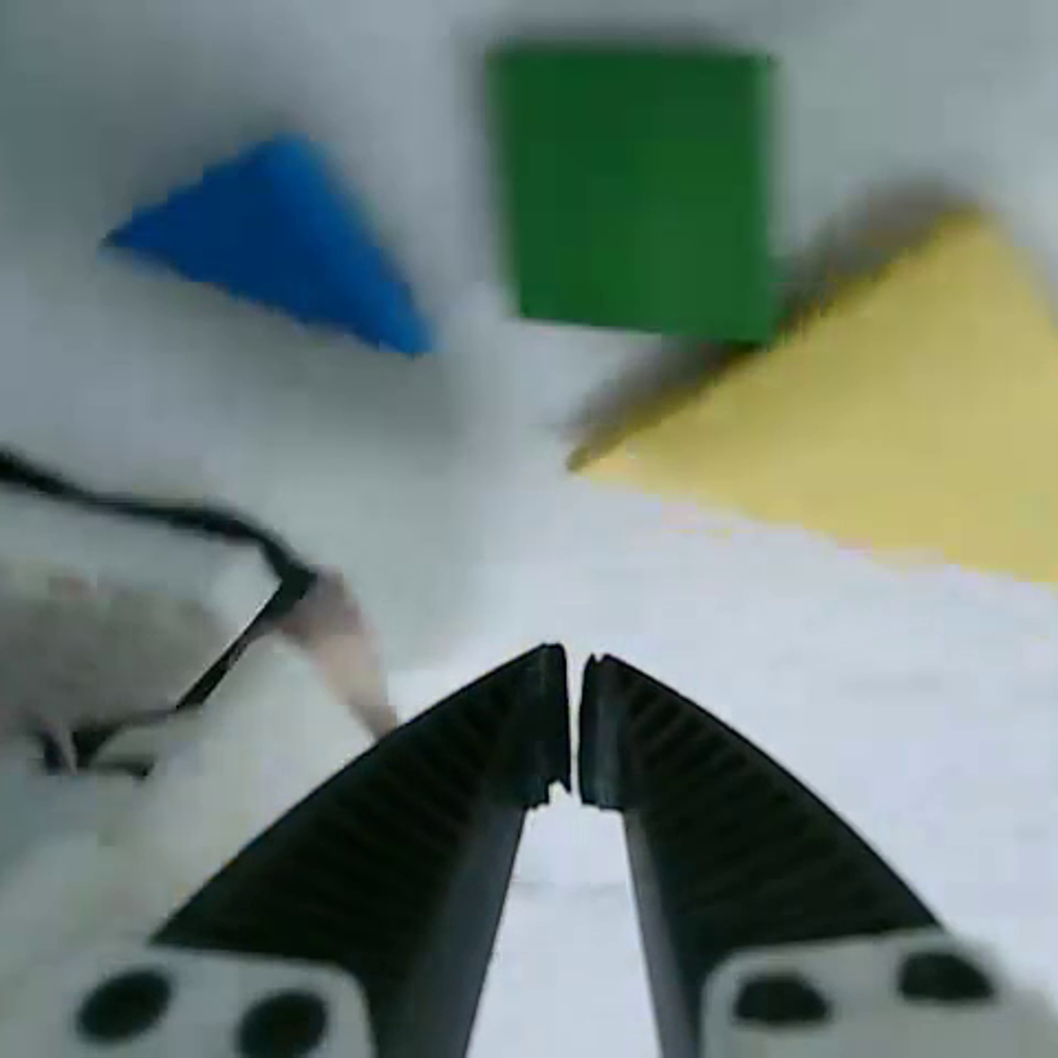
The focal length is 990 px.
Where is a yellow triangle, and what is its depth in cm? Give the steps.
Pixel: (922, 441)
Endpoints: (896, 551), (977, 224)
Apparent size = √((977 − 896)² + (551 − 224)²) = 337 px
Actual size ≈ 4.7 cm
Depth = focal length × actual size / apparent size = 990 × 4.7 / 337 = 13.8 cm
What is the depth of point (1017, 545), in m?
0.147
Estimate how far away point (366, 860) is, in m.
0.091
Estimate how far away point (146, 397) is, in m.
0.156
